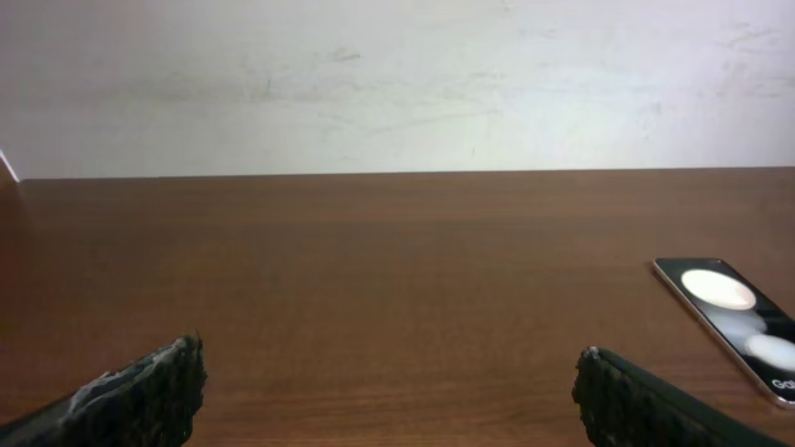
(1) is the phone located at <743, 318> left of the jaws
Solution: No.
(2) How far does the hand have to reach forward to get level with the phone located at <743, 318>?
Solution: Around 203 mm to go.
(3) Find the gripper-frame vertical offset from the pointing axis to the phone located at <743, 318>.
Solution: Move the gripper 152 mm down.
